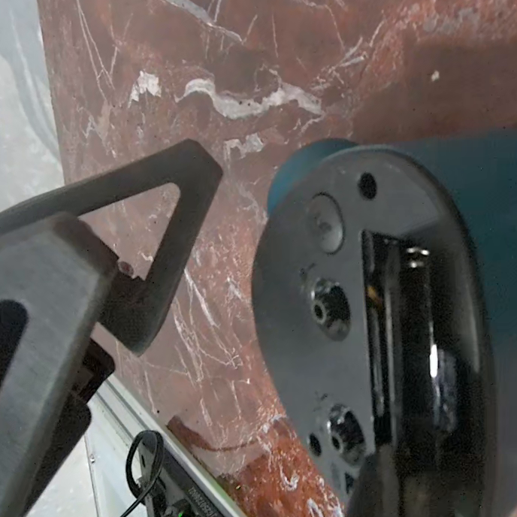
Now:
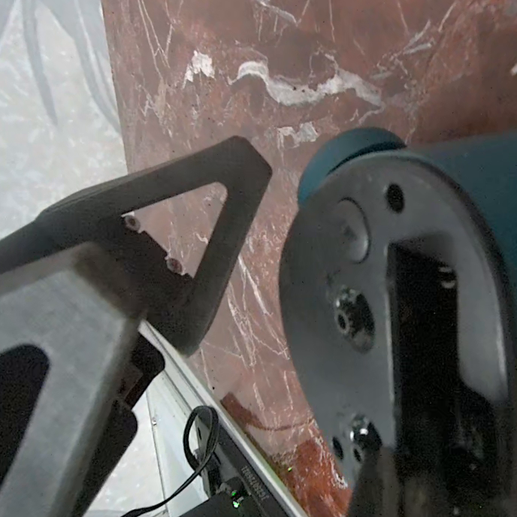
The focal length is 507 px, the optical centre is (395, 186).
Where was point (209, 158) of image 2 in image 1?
[163, 159]
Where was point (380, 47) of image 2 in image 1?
[319, 61]
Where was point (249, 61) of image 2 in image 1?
[196, 78]
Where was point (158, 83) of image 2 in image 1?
[101, 104]
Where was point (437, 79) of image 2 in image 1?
[370, 87]
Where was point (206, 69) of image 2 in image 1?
[152, 88]
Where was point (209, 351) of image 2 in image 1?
[153, 372]
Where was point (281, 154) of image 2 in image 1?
[228, 165]
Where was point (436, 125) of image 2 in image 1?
[370, 128]
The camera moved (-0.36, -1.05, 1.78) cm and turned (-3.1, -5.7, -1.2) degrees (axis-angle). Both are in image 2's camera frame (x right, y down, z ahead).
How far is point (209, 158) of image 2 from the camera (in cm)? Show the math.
Same point in image 1: (163, 159)
Lens distortion: small
Without the rotation = (163, 159) rotated by (3.1, 5.7, 1.2) degrees = (222, 129)
Disparity in y = 129 − 158 = -29 px
Pixels from centre = 129 − 186 = -57 px
Depth = (focal length × move down − pixels from centre × move ahead) ÷ disparity = (507 × (-1.05) − (-57) × 1.78) ÷ (-29) = (-532.35 − (-101.46)) ÷ (-29) = -430.89 ÷ (-29) = 14.9 cm
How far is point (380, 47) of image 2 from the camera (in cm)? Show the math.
Same point in image 1: (319, 61)
Lens distortion: small, but non-square pixels can throw off triangulation
Depth ≈ 16.9 cm
